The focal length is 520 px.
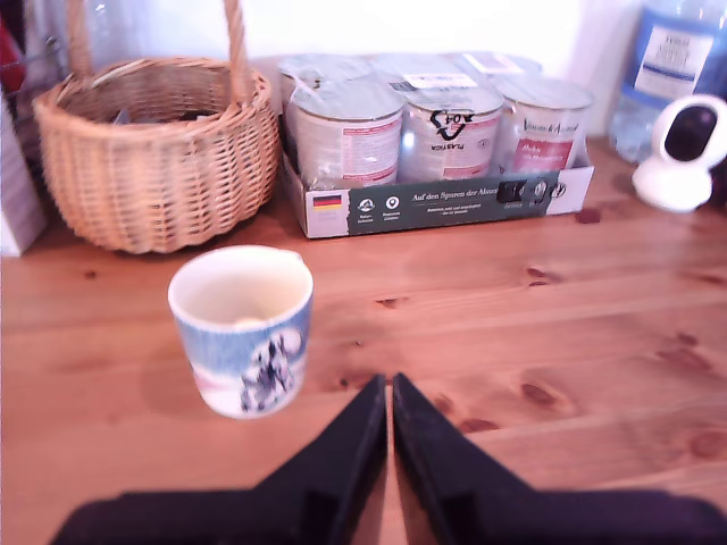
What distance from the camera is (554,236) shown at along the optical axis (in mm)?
521

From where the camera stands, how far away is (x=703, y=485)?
0.303m

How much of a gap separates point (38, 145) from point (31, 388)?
0.889 ft

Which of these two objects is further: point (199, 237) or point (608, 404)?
point (199, 237)

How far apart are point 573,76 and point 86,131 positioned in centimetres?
59.9

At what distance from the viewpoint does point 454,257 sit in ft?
1.592

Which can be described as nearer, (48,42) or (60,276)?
(60,276)

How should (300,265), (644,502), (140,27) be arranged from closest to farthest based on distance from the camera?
(644,502) < (300,265) < (140,27)

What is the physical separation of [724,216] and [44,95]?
2.235 feet

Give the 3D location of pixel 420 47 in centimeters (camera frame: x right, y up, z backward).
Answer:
(7.2, 27.7, -63.4)

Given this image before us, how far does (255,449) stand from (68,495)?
3.93 inches

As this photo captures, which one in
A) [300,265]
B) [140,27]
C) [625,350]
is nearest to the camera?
[300,265]

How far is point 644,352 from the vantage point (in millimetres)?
392

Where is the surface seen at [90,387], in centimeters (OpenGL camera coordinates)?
(-17.8, -7.5, -34.0)

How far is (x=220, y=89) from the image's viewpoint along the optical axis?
54.3 cm

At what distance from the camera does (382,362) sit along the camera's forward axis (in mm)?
370

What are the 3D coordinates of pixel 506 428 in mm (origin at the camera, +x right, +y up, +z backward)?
(91, -99, -329)

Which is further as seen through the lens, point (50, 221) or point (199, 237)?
point (50, 221)

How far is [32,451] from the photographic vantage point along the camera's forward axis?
0.300 m

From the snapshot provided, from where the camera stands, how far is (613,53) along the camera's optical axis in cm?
68.8

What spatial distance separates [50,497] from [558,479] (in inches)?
11.09

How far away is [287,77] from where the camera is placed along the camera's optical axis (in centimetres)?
51.8

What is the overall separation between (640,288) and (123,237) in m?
0.446
